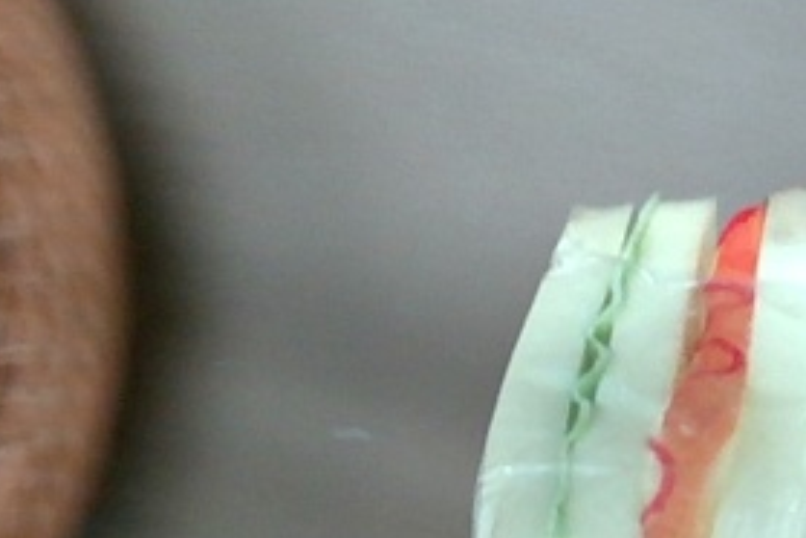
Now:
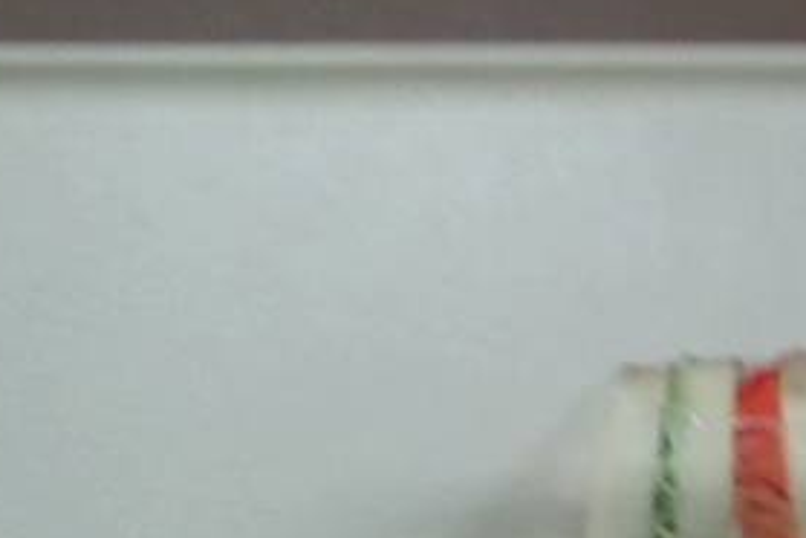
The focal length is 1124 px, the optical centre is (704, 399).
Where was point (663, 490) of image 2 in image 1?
moved
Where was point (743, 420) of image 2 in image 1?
moved
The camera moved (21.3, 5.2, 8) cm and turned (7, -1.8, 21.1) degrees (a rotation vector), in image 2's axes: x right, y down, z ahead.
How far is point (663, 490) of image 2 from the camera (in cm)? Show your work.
Match in image 1: it moved, so can't triangulate
Depth ~ 22.4 cm
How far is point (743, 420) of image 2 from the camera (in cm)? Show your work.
Match in image 1: it moved, so can't triangulate
Depth ~ 23.1 cm
